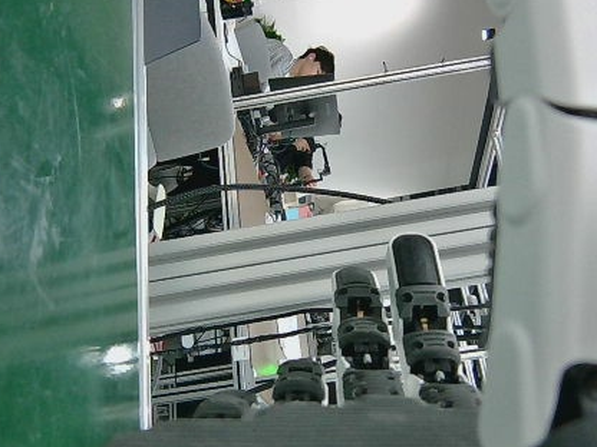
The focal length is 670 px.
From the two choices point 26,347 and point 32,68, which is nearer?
point 26,347

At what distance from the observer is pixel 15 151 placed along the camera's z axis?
0.684ft

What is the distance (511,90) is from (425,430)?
0.150ft

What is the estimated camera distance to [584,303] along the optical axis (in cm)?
6.2

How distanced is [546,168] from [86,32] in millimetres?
270

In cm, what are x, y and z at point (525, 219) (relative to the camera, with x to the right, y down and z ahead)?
(2.3, 0.0, 6.9)

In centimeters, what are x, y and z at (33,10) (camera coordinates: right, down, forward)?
(-9.5, -7.7, 24.0)

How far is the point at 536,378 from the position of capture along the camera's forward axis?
65 mm

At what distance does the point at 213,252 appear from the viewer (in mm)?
471

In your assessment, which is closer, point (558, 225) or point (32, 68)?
point (558, 225)

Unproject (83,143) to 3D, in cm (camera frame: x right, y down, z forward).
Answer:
(-8.8, -3.3, 27.2)

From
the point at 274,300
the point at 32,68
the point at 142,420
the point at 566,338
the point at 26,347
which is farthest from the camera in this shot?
the point at 274,300

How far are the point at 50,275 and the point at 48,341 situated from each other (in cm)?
2.3

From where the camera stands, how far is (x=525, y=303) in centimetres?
6.7

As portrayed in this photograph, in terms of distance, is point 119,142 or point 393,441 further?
point 119,142

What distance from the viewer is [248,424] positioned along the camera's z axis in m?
0.093

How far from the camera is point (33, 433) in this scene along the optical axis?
19.3 cm

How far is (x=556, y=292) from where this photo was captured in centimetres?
6.4

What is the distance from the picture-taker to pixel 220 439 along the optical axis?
0.089 m

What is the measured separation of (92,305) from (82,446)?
0.174ft

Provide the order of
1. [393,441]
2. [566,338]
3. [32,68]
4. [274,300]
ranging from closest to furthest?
1. [566,338]
2. [393,441]
3. [32,68]
4. [274,300]

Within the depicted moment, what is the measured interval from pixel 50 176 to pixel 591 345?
208 millimetres

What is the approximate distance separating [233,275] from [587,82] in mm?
405
